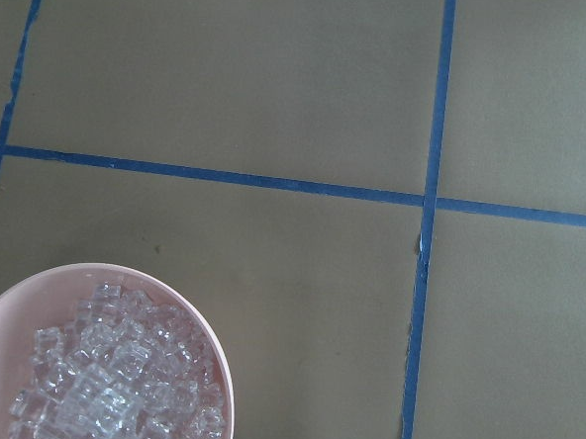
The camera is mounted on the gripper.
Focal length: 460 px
Estimate how far from the lens the surface at (434, 149) is. -> about 41.1 centimeters
camera to the surface at (354, 101) distance pls -> about 42.1 centimeters
The surface at (354, 101) from the surface at (164, 74), distance? -> about 18.3 centimeters
Range to the surface at (164, 74)? -> about 43.7 centimeters
what is distance of the surface at (53, 14) to the camera -> about 45.3 centimeters
need distance the surface at (53, 14) to the surface at (472, 85) -> about 41.2 centimeters
What's the z-distance of the surface at (190, 218) from the camera? -> about 41.7 centimeters
